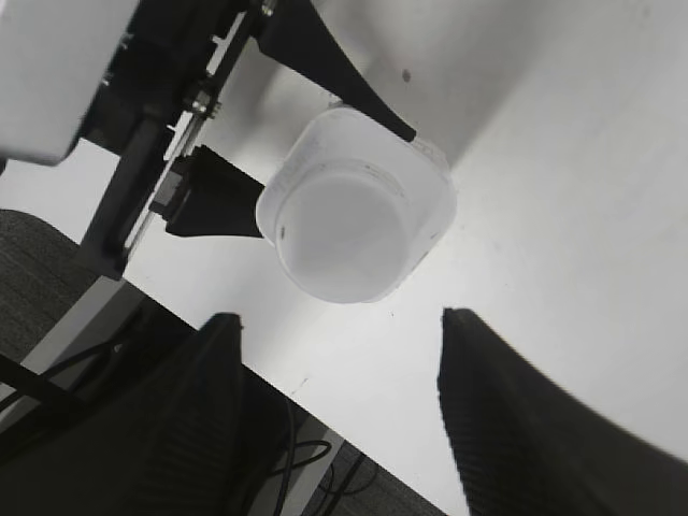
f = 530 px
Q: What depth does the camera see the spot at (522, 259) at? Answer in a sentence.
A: In camera coordinates, the spot at (522, 259) has a depth of 26.4 cm.
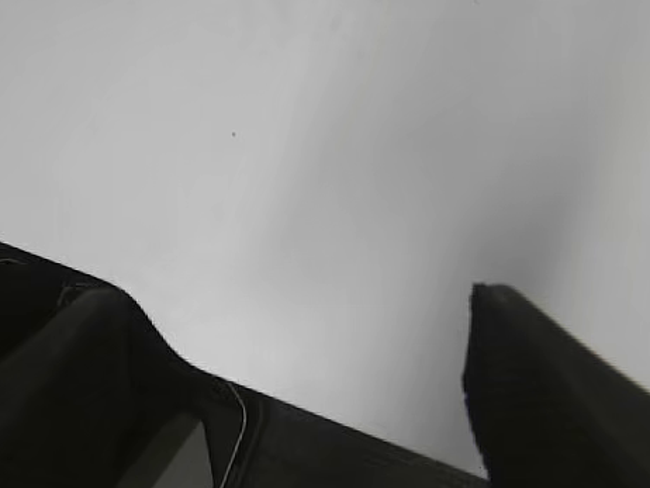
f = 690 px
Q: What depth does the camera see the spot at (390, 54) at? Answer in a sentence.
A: In camera coordinates, the spot at (390, 54) has a depth of 34.5 cm.
